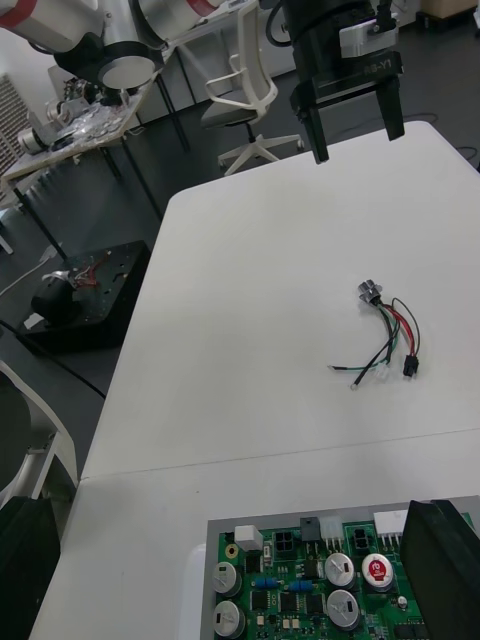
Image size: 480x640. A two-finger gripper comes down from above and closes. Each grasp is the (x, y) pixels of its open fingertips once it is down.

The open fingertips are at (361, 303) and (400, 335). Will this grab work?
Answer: No

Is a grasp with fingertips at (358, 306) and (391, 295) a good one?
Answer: Yes

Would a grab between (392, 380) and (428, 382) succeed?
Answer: No

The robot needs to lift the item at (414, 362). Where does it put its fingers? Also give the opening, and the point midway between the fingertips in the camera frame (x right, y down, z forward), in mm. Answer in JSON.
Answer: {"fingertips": [[396, 367], [427, 370]], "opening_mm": 37, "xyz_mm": [226, 62, 501]}

